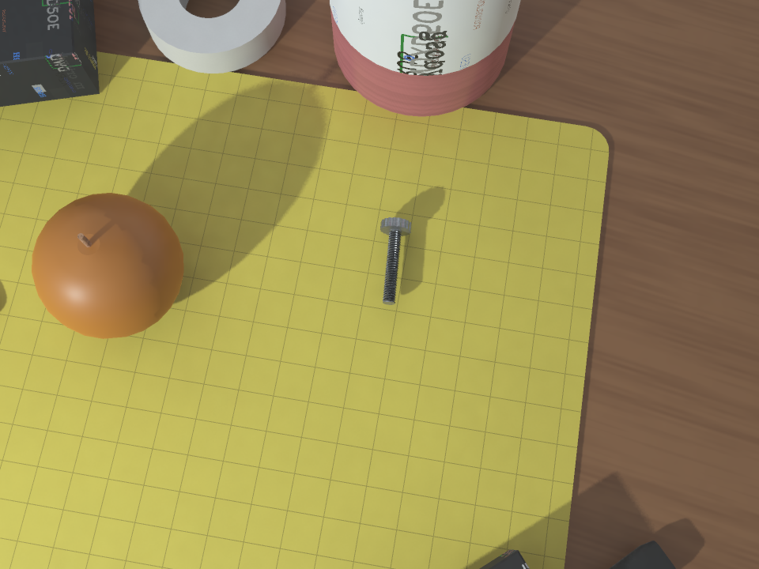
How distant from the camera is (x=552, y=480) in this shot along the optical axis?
390mm

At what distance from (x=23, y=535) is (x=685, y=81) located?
0.375 m

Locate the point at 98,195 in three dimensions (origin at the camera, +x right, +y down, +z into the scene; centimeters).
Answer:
(-11.8, -3.7, 37.7)

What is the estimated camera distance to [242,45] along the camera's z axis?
0.429 metres

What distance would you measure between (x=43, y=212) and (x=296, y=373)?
14.4 centimetres

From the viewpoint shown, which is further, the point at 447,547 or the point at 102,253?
the point at 447,547

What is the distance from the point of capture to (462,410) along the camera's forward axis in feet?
1.308

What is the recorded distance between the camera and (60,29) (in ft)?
1.341

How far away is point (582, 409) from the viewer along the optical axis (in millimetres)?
401

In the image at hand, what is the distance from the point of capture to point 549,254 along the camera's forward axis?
41.9 centimetres

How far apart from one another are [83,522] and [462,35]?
26.2 centimetres

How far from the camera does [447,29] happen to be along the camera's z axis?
36.5 centimetres

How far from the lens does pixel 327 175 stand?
0.430 metres

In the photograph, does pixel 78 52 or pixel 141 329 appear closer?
pixel 141 329

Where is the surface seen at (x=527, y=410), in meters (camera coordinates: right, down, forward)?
(0.066, 0.056, 0.399)

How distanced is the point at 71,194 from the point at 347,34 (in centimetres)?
15.2

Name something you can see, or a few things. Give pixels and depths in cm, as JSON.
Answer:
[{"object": "bolt", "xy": [393, 254], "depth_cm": 40.9}]

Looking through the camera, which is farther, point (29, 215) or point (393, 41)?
point (29, 215)
